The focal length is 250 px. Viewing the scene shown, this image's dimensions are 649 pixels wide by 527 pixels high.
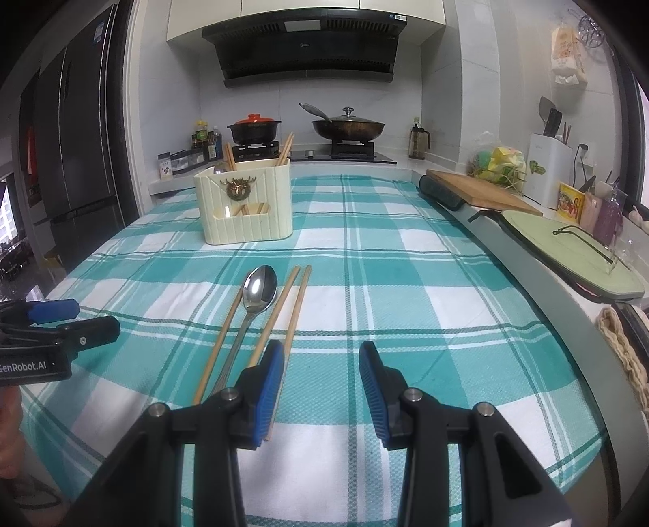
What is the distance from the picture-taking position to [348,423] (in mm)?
157

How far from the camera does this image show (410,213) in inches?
20.49

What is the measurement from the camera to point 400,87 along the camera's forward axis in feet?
3.247

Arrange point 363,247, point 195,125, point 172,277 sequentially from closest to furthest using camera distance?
point 172,277 → point 363,247 → point 195,125

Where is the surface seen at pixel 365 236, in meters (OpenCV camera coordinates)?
(0.077, -0.074, 0.412)

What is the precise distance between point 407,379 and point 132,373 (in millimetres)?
254

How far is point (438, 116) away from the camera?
0.872 metres

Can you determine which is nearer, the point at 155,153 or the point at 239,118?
the point at 155,153

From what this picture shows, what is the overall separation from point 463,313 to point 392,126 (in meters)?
1.262

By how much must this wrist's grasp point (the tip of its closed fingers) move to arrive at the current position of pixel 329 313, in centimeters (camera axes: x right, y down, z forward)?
(0.9, -0.1, 12.8)

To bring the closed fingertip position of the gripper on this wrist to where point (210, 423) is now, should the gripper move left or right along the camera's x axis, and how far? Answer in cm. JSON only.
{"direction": "left", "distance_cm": 3.5}

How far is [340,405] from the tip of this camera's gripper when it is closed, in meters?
0.071

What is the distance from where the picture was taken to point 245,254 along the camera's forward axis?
0.366 meters

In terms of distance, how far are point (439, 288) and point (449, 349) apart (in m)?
0.101

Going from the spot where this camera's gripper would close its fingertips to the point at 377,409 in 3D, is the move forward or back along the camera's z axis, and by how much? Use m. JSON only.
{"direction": "back", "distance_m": 0.046}

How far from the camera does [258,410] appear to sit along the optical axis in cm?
7.4

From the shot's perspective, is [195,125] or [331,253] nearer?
[331,253]

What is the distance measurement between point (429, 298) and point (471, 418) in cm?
22.2

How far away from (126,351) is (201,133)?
1255 mm

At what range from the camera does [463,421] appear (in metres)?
0.066

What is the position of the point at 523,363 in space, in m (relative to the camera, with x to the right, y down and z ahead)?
(0.203, 0.083, 0.176)

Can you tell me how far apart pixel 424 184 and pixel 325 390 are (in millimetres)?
628

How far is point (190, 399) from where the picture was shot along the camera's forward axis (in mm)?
166

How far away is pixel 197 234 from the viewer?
444 mm

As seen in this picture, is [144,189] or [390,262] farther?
[144,189]

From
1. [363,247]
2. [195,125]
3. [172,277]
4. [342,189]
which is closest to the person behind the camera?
[172,277]

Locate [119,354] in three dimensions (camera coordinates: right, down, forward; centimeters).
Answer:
(-21.7, 8.0, 19.4)
